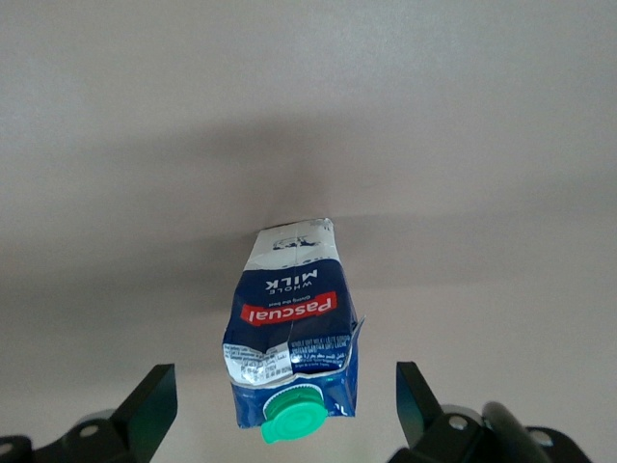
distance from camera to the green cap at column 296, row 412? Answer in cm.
18.4 centimeters.

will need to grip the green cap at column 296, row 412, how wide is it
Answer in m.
0.032 meters.

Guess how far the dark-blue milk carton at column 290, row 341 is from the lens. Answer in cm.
18.1 centimeters.

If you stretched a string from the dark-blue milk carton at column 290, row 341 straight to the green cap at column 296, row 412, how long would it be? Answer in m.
0.036 meters.

